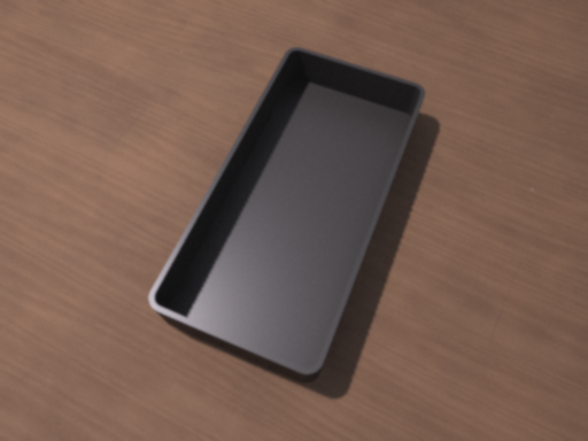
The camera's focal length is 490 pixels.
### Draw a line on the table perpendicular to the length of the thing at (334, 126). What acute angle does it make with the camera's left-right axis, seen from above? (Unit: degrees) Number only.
23

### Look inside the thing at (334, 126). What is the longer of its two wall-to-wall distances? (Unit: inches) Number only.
6.8

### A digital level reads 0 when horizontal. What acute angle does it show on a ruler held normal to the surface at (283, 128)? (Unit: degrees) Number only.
90

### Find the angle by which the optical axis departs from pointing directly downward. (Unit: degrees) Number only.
26

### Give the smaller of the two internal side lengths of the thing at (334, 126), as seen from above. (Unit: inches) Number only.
3.2

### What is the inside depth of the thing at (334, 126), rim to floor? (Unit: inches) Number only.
1.0

